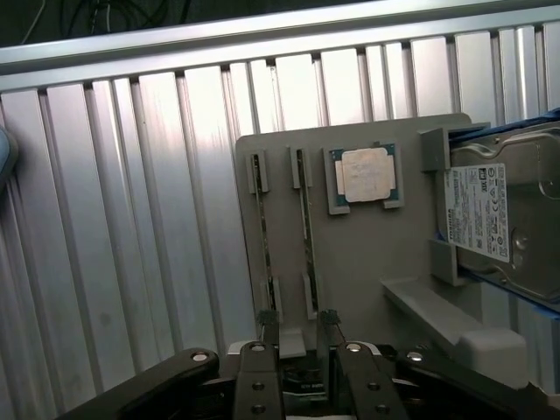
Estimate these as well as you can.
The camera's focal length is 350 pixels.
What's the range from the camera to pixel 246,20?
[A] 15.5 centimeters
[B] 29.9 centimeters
[B]
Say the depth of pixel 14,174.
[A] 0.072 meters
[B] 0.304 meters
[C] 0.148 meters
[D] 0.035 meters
[B]
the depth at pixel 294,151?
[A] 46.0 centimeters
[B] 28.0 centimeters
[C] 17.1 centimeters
[B]
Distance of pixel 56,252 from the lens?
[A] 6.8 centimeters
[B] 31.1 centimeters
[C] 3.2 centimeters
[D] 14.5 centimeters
[B]
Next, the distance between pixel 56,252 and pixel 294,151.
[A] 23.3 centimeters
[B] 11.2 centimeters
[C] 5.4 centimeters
[A]
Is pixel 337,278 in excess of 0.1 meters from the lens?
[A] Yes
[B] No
[A]
